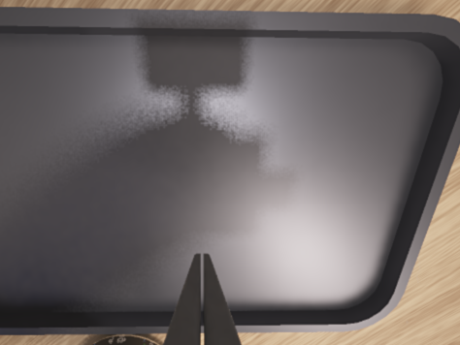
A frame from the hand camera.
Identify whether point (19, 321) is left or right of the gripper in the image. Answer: left
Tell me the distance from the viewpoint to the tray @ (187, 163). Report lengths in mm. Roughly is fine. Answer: 140 millimeters
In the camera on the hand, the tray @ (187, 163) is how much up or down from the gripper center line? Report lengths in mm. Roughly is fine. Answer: up 27 millimeters
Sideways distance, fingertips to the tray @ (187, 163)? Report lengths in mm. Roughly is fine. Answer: left 8 millimeters
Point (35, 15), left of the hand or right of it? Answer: left
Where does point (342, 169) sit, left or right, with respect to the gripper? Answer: right
